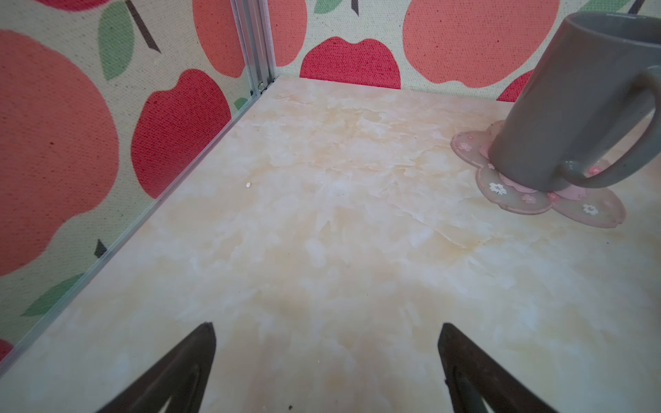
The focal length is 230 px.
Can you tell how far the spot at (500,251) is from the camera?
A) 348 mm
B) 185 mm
B

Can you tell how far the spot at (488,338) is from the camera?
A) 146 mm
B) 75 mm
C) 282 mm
A

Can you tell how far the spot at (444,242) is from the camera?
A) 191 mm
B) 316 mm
A

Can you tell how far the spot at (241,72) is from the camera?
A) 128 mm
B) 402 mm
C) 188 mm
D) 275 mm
B

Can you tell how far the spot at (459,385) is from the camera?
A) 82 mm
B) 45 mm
A

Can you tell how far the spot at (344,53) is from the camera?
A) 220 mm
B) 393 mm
B

